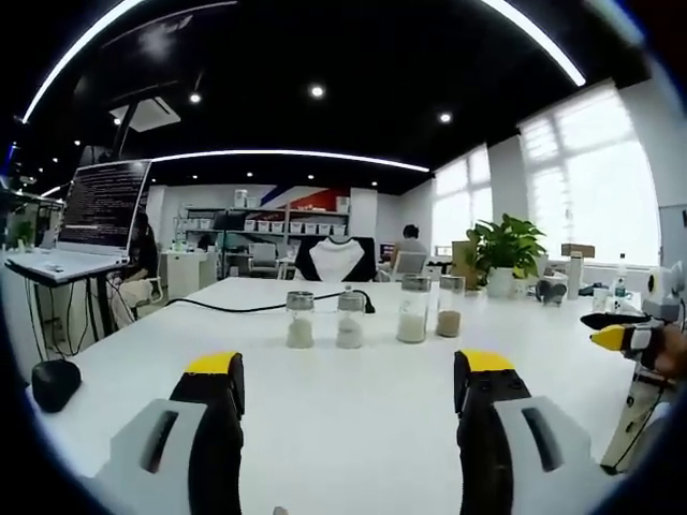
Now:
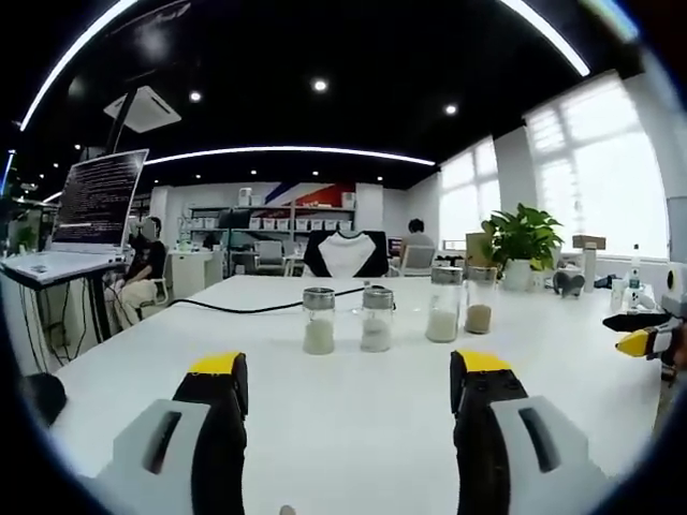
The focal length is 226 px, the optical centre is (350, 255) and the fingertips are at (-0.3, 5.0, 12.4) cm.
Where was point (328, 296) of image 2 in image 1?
[308, 298]
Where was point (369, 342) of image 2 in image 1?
[344, 340]
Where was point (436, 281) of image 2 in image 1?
[406, 288]
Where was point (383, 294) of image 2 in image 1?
[355, 298]
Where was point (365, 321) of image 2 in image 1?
[340, 321]
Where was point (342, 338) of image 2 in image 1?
[326, 337]
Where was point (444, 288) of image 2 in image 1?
[415, 294]
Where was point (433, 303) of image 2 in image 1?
[404, 307]
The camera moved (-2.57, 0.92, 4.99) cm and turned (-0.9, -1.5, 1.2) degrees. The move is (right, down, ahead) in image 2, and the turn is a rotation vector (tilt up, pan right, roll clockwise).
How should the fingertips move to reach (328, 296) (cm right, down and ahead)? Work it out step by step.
In image 1: (308, 298)
Lens distortion: too large to triangulate
Depth by eye ≈ 29.6 cm
Right of the camera = (x − centre x) × depth ÷ focal length = (328 − 350) × 29.6 ÷ 226 = -2.9 cm
Down from the camera = (y − centre y) × depth ÷ focal length = (296 − 255) × 29.6 ÷ 226 = 5.4 cm
Offset = (right, down, depth) − fingertips = (-2.9, 5.4, 29.6) − (-0.3, 5.0, 12.4) = (-2.6, 0.4, 17.2) cm
Between the fingers? no
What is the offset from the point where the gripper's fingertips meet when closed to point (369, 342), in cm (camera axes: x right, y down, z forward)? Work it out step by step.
In image 1: (344, 340)
Lens distortion: too large to triangulate
Depth by eye ≈ 30.6 cm
Right of the camera ≈ 2.7 cm
Down from the camera ≈ 12.5 cm
Offset = (right, down, depth) − fingertips = (2.7, 12.5, 30.6) − (-0.3, 5.0, 12.4) = (3.0, 7.5, 18.2) cm
Between the fingers? no
